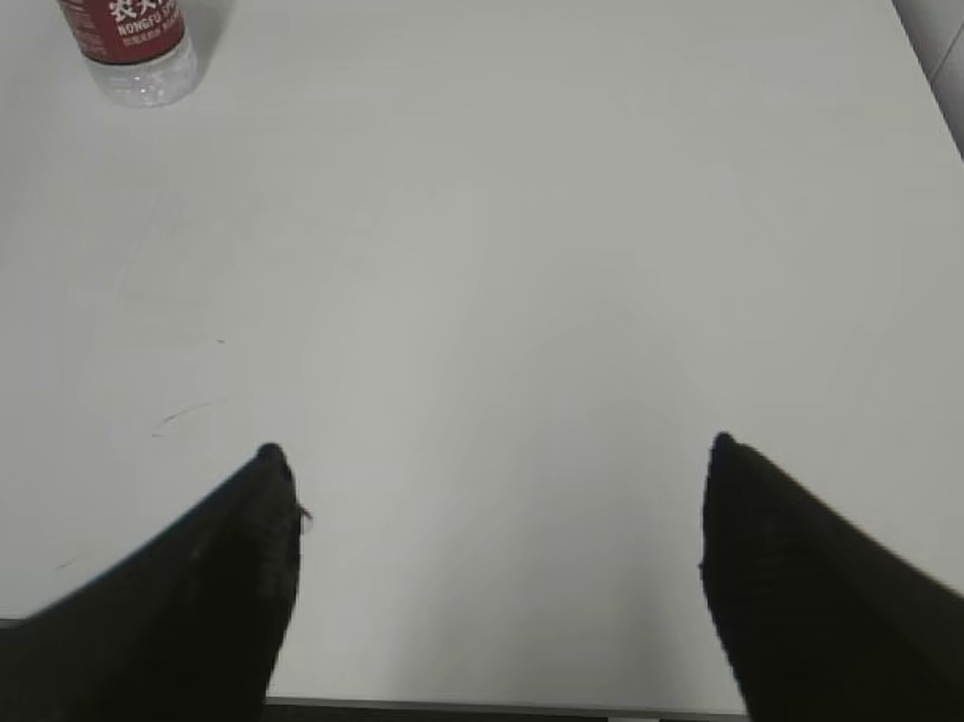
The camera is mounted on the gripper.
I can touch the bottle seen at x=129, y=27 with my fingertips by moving 200 mm to the left, 49 mm up and 373 mm forward.
